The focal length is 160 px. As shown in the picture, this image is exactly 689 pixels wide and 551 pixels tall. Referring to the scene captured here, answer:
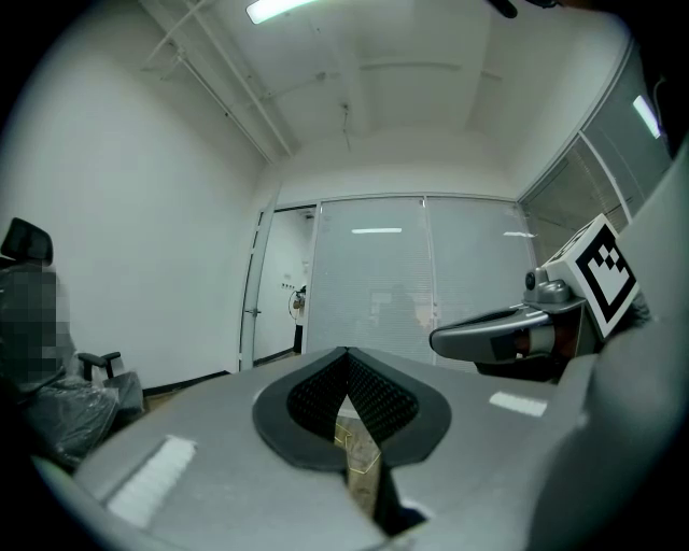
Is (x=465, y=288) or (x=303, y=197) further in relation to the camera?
(x=303, y=197)

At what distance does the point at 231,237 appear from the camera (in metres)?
1.807

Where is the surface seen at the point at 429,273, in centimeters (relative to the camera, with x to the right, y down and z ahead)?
(76.2, 0.5, 139.8)

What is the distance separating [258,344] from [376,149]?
2881 millimetres

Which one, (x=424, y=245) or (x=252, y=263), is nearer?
(x=424, y=245)

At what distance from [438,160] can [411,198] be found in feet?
2.383

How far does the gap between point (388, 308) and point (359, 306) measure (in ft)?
0.871

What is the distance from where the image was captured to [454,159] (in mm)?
1561

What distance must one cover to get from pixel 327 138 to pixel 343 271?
2.106 meters

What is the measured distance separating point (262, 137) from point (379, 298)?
8.507ft

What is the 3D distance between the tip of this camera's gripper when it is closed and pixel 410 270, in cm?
146.0

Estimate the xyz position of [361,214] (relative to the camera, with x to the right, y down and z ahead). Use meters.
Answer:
(0.162, -0.627, 1.669)

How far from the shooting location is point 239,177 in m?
1.810

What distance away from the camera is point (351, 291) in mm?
1525

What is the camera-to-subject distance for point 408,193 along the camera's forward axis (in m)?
1.595

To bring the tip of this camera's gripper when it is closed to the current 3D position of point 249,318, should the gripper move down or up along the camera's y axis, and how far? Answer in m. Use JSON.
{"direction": "down", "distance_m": 0.309}

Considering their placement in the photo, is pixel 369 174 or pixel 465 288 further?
pixel 369 174

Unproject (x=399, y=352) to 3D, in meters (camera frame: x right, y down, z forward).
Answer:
(0.475, 0.698, 1.312)

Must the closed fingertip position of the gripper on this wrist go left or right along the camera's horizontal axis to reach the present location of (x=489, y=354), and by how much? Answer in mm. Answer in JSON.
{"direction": "right", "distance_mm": 102}

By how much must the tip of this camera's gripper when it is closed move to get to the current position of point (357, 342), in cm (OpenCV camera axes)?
(10.1, 58.0, 130.2)

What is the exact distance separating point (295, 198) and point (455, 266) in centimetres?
196.9

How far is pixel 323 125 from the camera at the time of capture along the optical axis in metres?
1.824

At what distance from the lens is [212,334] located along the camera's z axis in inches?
59.27

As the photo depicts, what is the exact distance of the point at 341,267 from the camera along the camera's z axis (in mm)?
1593

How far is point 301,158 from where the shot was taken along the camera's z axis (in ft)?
6.789
